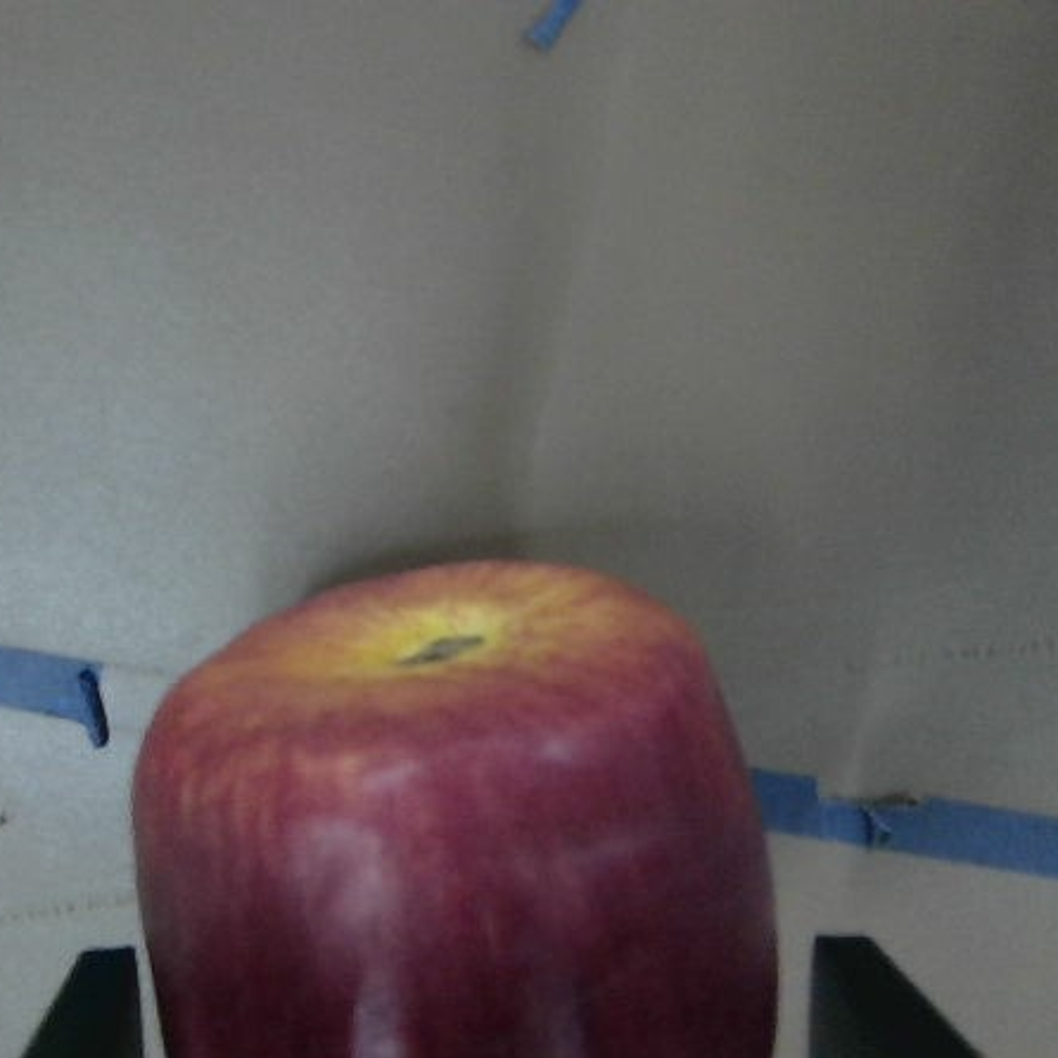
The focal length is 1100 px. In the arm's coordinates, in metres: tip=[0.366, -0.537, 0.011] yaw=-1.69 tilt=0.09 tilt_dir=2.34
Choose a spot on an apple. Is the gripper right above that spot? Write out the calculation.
Apple: pixel (454, 852)
Spot straight below the gripper: (466, 915)
Error right in the picture ≈ -0.001 m
Error up in the picture ≈ 0.037 m
Picture right, in the arm's axes = (cos(yaw), sin(yaw)) = (cos(-1.69), sin(-1.69)) = (-0.119, -0.993)
Picture up, in the arm's axes = (-sin(yaw), cos(yaw)) = (0.993, -0.119)
Move = error right × picture right + error up × picture up = -0.001 × (-0.119, -0.993) + 0.037 × (0.993, -0.119) = (0.037, -0.003) m
New position = tip + move = (0.366, -0.537) + (0.037, -0.003) = (0.403, -0.540) m
Length of the move = √(0.037² + (-0.003)²) = 0.037 m
Lined up (within 0.02 m)? 0.037 ≥ 0.02, so no
